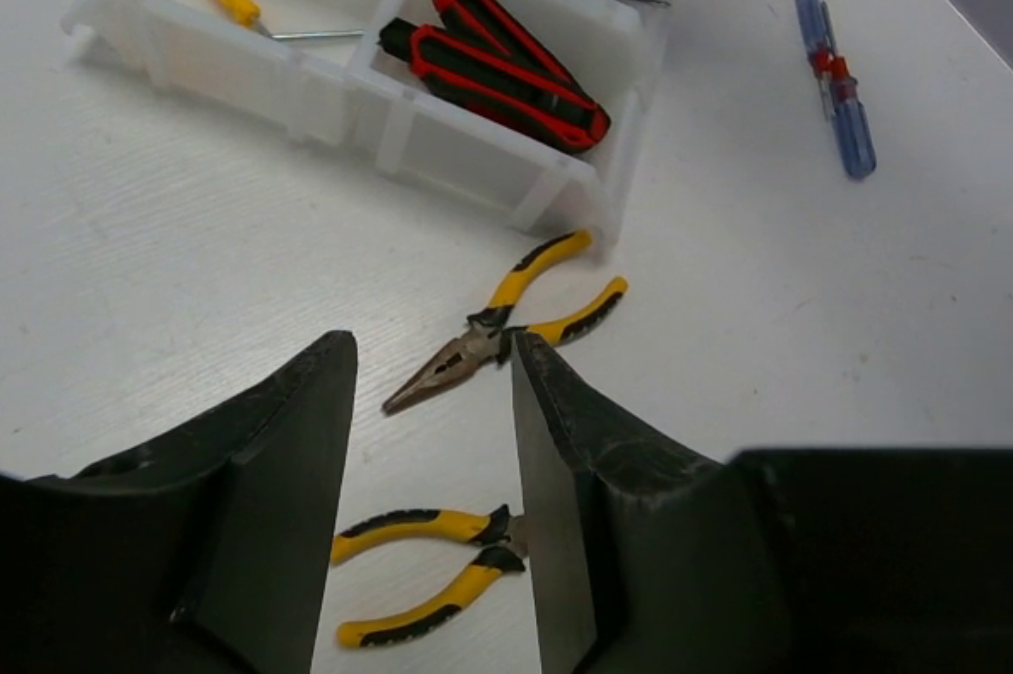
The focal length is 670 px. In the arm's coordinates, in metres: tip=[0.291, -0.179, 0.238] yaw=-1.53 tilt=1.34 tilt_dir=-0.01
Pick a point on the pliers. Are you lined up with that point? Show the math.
Pliers: pixel (499, 530)
Where the gripper would land if lowered straight down: (355, 486)
Gap right in the image ≈ 0.074 m
Gap up in the image ≈ -0.021 m
Image right, in the arm's axes = (cos(yaw), sin(yaw)) = (cos(-1.53), sin(-1.53)) = (0.041, -0.999)
Image up, in the arm's axes = (-sin(yaw), cos(yaw)) = (0.999, 0.041)
Move = gap right × image right + gap up × image up = 0.074 × (0.041, -0.999) + (-0.021) × (0.999, 0.041) = (-0.018, -0.075) m
Target = tip + move = (0.291, -0.179) + (-0.018, -0.075) = (0.273, -0.254) m
Distance to move = √((-0.018)² + (-0.075)²) = 0.077 m
Lined up (within 0.02 m)? 0.077 ≥ 0.02, so no
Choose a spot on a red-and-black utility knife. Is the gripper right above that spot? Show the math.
Red-and-black utility knife: pixel (458, 68)
Where the gripper would land if lowered straight down: (355, 486)
Gap right in the image ≈ 0.037 m
Gap up in the image ≈ 0.214 m
Image right, in the arm's axes = (cos(yaw), sin(yaw)) = (cos(-1.53), sin(-1.53)) = (0.041, -0.999)
Image up, in the arm's axes = (-sin(yaw), cos(yaw)) = (0.999, 0.041)
Move = gap right × image right + gap up × image up = 0.037 × (0.041, -0.999) + 0.214 × (0.999, 0.041) = (0.215, -0.028) m
Target = tip + move = (0.291, -0.179) + (0.215, -0.028) = (0.506, -0.207) m
Distance to move = √(0.215² + (-0.028)²) = 0.217 m
Lined up (within 0.02 m)? 0.217 ≥ 0.02, so no
